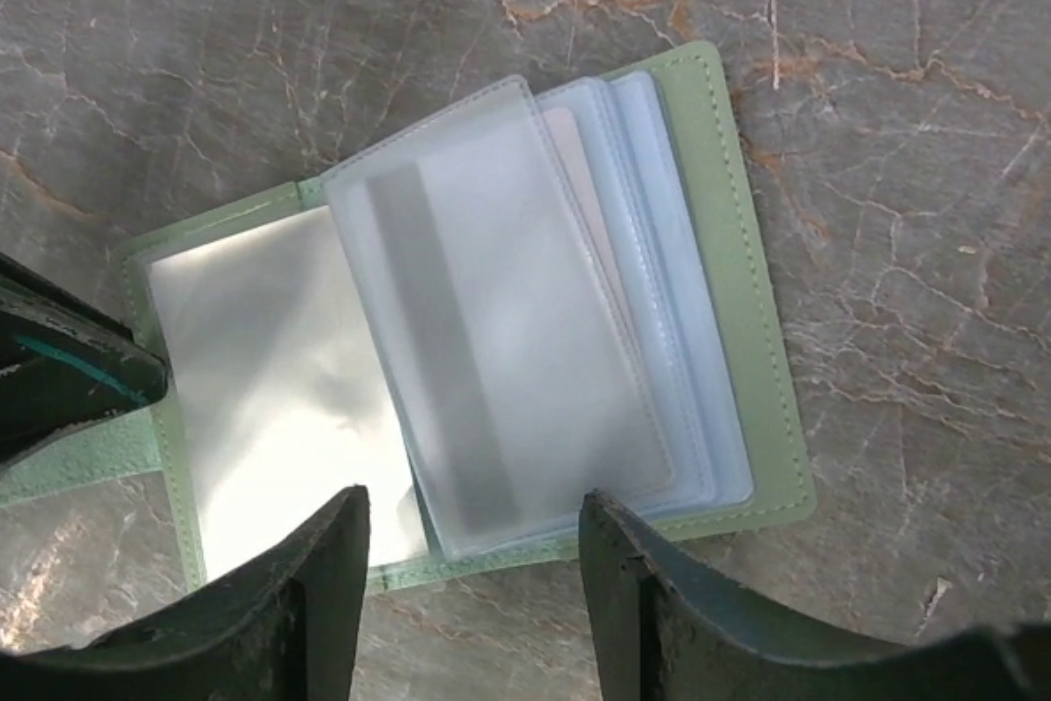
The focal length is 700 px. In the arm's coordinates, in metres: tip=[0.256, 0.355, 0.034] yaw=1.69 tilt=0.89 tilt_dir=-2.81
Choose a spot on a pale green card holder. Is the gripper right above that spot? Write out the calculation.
Pale green card holder: at (687, 71)
Where the gripper would land: (483, 499)
Gap right in the picture ≈ 0.046 m
Gap up in the picture ≈ 0.094 m
Picture right, in the arm's axes = (cos(yaw), sin(yaw)) = (cos(1.69), sin(1.69)) = (-0.119, 0.993)
Picture up, in the arm's axes = (-sin(yaw), cos(yaw)) = (-0.993, -0.119)
Move = gap right × picture right + gap up × picture up = 0.046 × (-0.119, 0.993) + 0.094 × (-0.993, -0.119) = (-0.099, 0.034) m
Target = tip + move = (0.256, 0.355) + (-0.099, 0.034) = (0.157, 0.389) m
Length of the move = √((-0.099)² + 0.034²) = 0.105 m
Lined up (within 0.02 m)? 0.105 ≥ 0.02, so no
